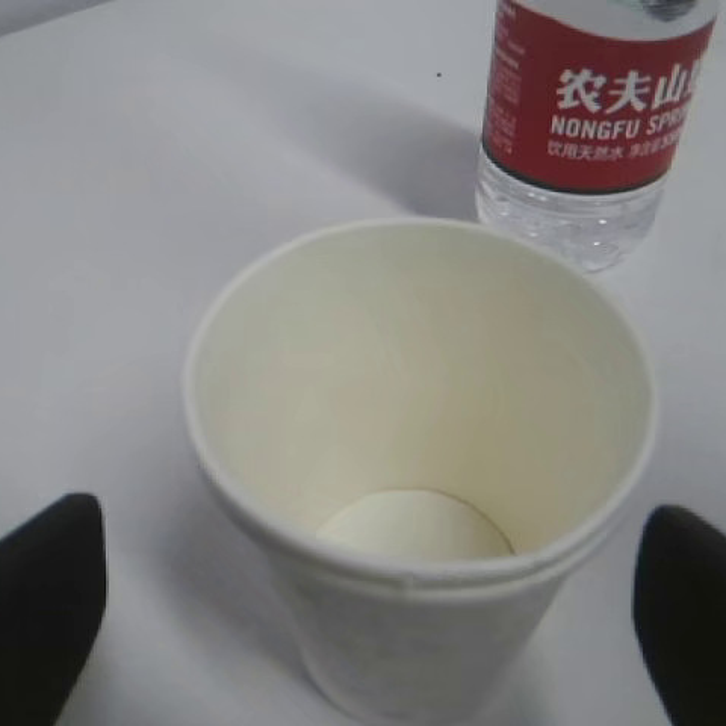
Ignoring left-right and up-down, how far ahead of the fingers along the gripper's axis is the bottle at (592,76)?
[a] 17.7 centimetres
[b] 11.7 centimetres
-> [b]
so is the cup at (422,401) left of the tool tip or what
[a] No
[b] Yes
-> [a]
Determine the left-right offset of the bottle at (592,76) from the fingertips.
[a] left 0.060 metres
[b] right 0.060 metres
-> [b]
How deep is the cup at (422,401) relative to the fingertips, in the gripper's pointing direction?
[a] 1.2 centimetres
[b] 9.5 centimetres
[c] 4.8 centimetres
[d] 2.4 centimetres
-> [c]
